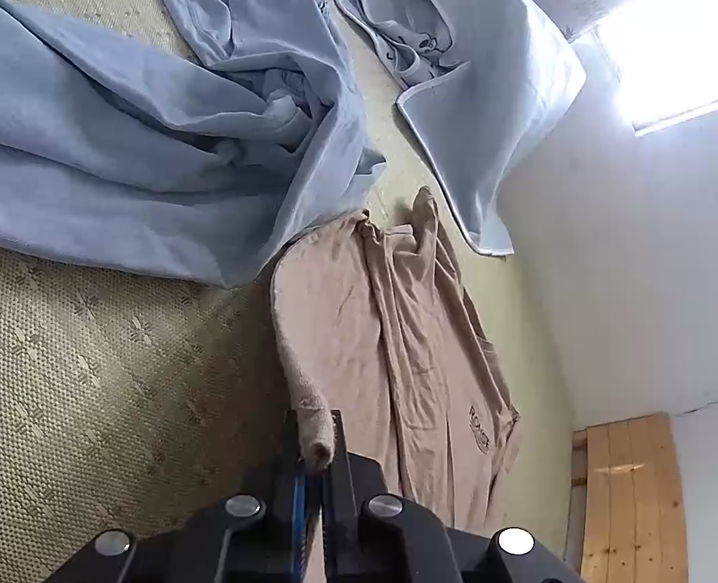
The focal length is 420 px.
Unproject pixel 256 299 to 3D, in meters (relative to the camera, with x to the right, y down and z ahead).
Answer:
(-0.077, 0.006, 0.312)

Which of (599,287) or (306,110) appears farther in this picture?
(599,287)

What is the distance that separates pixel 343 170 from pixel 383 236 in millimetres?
136

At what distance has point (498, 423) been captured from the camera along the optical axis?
2.248 feet

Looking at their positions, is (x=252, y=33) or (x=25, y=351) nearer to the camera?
(x=25, y=351)

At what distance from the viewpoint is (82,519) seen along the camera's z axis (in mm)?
156

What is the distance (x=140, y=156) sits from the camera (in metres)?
0.231

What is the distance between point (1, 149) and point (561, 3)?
132.9cm

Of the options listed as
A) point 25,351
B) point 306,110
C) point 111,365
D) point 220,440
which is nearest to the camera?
point 25,351

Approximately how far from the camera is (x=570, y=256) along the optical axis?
1341 mm

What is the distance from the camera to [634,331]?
1346 mm

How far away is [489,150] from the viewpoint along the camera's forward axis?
0.854 metres

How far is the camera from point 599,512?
1187 millimetres

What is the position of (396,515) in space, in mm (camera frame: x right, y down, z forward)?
(9, 45, 76)

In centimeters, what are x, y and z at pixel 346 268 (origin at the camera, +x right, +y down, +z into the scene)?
(-1.2, -2.3, 42.1)

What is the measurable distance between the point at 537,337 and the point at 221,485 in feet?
3.975

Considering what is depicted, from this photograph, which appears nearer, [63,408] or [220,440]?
[63,408]

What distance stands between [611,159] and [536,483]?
1006 mm

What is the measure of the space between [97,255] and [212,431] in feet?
0.426

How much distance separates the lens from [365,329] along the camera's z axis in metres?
0.414

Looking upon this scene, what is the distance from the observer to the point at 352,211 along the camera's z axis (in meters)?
0.425

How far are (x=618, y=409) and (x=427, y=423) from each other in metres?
1.497

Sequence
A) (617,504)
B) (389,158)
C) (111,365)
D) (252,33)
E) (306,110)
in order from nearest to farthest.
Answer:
(111,365) < (306,110) < (252,33) < (389,158) < (617,504)
